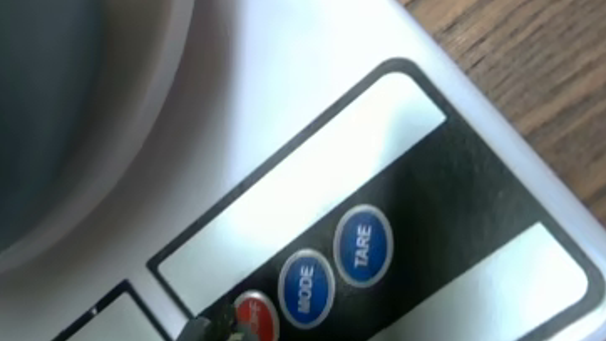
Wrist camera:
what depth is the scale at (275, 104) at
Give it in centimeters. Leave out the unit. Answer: 11.0
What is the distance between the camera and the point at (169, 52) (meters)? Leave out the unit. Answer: 0.100
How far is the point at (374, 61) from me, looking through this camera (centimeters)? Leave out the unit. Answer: 10.6
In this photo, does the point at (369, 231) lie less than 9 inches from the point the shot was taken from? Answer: Yes.
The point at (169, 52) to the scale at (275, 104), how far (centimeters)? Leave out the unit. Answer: 2.4
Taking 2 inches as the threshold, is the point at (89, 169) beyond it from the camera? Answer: Yes.
